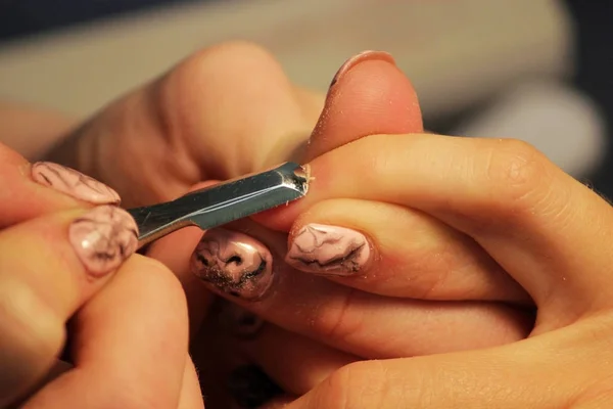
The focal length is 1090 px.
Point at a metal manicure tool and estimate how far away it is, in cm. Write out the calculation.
Position in the image: (222, 201)
Endpoints: (138, 226), (308, 177)
Apparent size = √((308 − 138)² + (226 − 177)²) = 177 px
Real size ≈ 3.0 cm
Distance from the camera = focal length × real size / apparent size = 1090 × 3.0 / 177 = 18.5 cm
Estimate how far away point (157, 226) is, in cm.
18.0
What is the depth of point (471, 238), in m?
0.20
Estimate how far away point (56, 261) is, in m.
0.16
